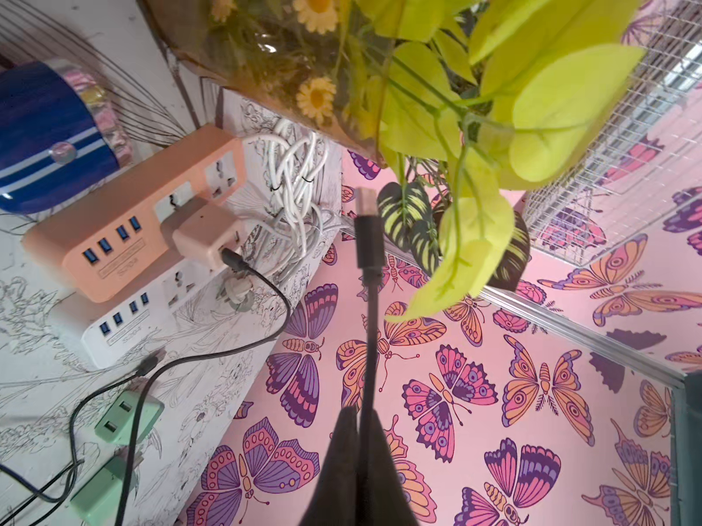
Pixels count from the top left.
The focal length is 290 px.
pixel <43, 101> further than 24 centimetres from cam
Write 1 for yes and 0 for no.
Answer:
0
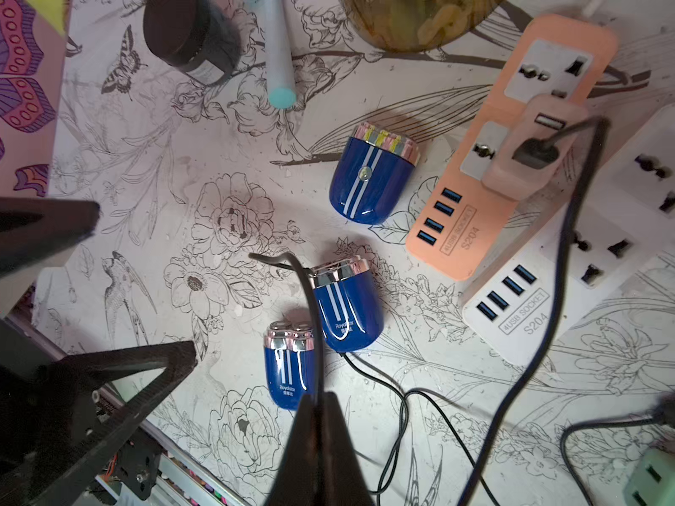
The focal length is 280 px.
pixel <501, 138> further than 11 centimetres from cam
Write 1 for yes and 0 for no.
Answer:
1
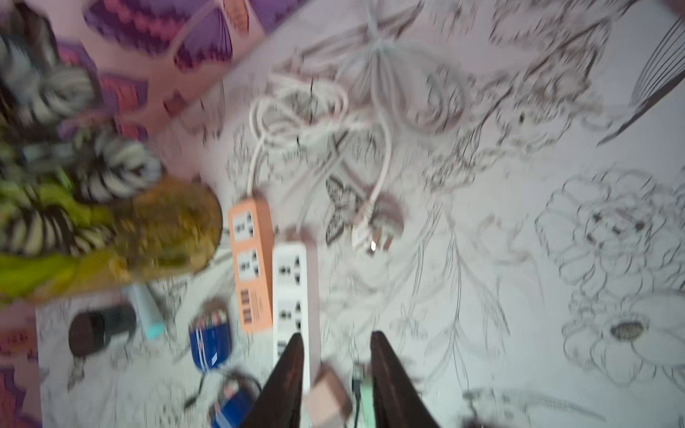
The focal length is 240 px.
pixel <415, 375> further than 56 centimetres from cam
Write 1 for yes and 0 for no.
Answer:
0
